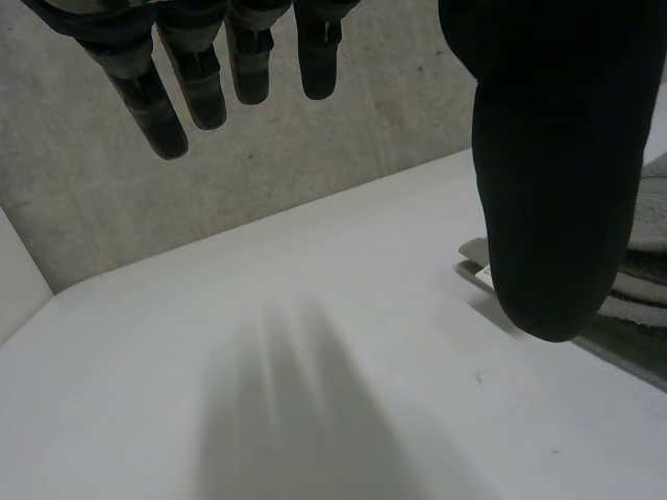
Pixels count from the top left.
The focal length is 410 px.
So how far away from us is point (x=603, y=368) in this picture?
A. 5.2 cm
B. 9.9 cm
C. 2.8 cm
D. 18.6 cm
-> D. 18.6 cm
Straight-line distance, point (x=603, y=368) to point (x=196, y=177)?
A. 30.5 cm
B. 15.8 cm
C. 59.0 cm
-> C. 59.0 cm
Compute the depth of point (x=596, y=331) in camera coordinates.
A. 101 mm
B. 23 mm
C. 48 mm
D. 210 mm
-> D. 210 mm
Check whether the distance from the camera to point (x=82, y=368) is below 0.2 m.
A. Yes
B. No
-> B. No
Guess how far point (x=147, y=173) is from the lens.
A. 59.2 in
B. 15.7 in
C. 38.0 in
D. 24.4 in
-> D. 24.4 in
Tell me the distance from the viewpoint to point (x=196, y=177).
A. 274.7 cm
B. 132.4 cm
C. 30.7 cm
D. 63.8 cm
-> D. 63.8 cm
